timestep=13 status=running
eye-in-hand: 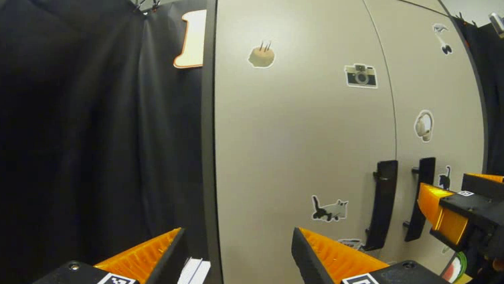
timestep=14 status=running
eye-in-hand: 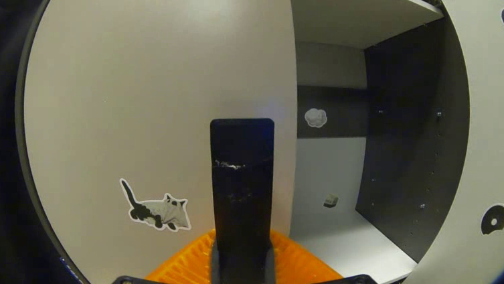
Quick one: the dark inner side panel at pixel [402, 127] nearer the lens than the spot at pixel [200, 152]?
no
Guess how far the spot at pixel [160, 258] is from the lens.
approximately 15.0 centimeters
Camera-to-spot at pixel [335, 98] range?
approximately 42.5 centimeters
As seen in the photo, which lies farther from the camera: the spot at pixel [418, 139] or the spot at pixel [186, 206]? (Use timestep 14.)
the spot at pixel [418, 139]
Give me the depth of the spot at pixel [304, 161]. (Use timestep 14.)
approximately 45.2 centimeters
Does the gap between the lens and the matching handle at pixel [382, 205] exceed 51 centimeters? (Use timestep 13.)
no
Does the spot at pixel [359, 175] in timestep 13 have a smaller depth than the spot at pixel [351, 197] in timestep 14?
yes
